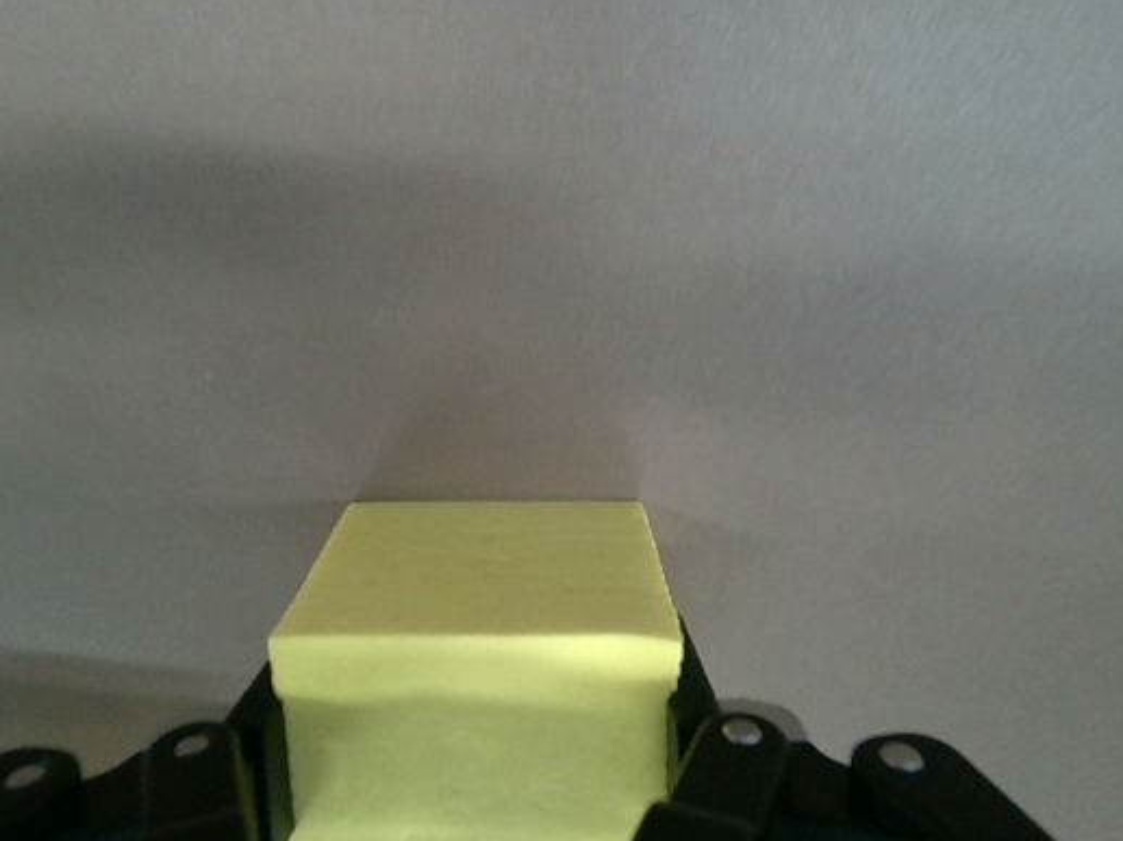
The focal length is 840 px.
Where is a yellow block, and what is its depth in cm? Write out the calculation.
Pixel: (474, 657)
Opposite edges: (274, 682), (674, 682)
Size in the image = 674 - 274 = 400 px
Actual size: about 6.0 cm
Distance = focal length * actual size / size in the image = 840 * 6.0 / 400 = 12.6 cm
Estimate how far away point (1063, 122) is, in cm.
16.4
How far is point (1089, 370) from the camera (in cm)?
17.6
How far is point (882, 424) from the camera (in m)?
0.18
